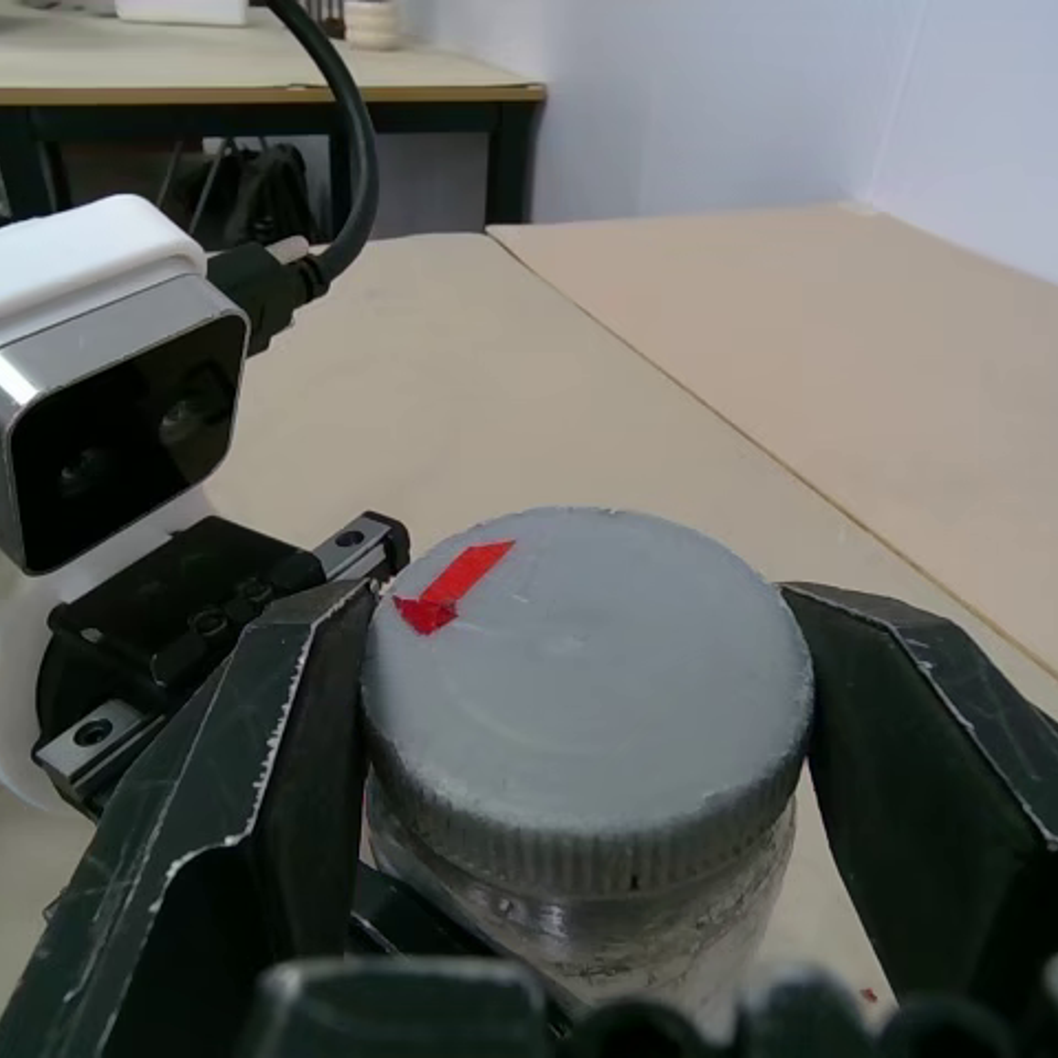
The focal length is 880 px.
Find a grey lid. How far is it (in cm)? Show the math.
Pixel: (591, 737)
Opposite edges: (364, 703), (810, 703)
Apparent span = 810 − 364 = 446 px
Real span ≈ 4.4 cm
Depth = focal length × real span / apparent span = 880 × 4.4 / 446 = 8.7 cm
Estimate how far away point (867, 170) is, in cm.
83.2
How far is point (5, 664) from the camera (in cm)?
14.7
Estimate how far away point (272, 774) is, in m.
0.06
